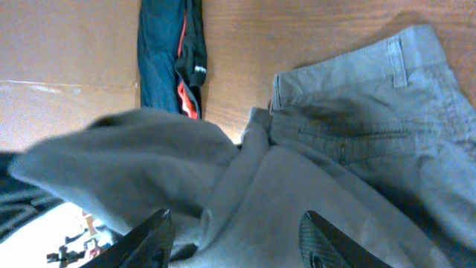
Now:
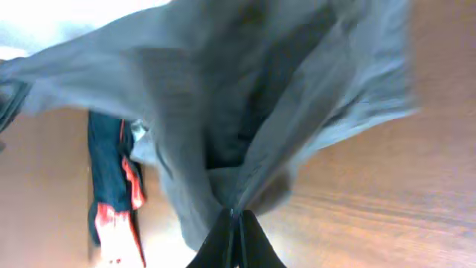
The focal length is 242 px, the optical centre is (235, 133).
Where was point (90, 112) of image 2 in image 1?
[141, 10]
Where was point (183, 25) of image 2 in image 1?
out of view
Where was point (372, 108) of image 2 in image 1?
out of view
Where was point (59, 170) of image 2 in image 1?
[106, 81]
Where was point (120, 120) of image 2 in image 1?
[179, 27]
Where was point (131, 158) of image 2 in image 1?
[190, 84]
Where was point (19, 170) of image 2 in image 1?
[63, 74]
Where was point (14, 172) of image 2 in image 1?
[58, 75]
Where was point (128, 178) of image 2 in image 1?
[184, 108]
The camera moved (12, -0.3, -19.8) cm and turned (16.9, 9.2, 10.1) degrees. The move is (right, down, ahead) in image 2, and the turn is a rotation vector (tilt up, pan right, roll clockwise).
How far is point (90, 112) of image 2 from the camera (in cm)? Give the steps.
Same point in image 1: (141, 10)
Lens distortion: small
Without the rotation = (141, 10) rotated by (-16.9, -9.2, -10.1) degrees = (90, 105)
Parallax in y = 105 − 112 = -7 px, too small to triangulate
Depth ≈ 78.5 cm
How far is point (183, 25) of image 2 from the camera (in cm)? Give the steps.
Same point in image 1: out of view, so can't triangulate
Depth ≈ 33.7 cm
